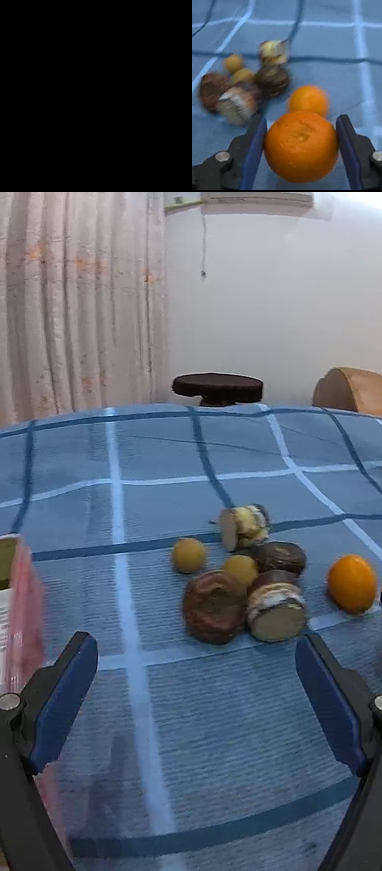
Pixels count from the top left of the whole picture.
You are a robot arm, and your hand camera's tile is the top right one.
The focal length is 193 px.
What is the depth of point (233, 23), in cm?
33.9
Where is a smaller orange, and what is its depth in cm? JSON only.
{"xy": [308, 101], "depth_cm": 15.9}
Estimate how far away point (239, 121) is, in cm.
16.6
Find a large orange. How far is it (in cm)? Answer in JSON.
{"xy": [301, 145], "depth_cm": 9.7}
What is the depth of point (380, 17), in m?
0.311
